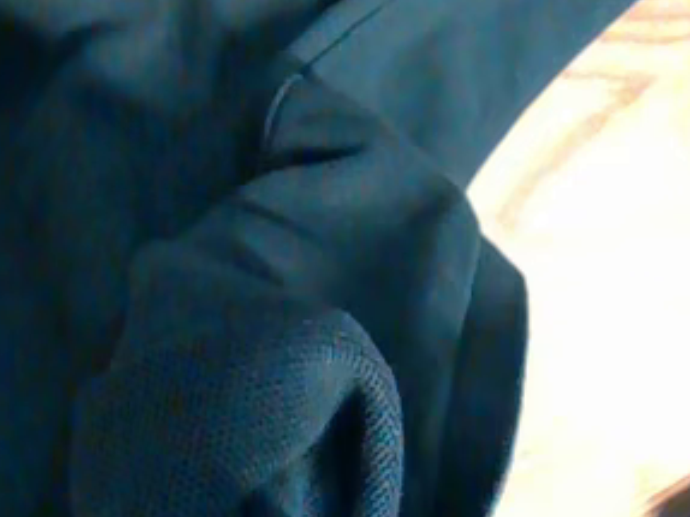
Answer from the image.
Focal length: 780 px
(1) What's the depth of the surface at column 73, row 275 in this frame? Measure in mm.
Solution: Its depth is about 189 mm.
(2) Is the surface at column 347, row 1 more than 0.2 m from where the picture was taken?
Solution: yes
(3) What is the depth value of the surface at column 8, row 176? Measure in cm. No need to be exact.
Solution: 20 cm or so.
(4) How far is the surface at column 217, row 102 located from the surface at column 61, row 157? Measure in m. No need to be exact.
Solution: Approximately 0.05 m.
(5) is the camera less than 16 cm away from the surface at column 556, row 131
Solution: no
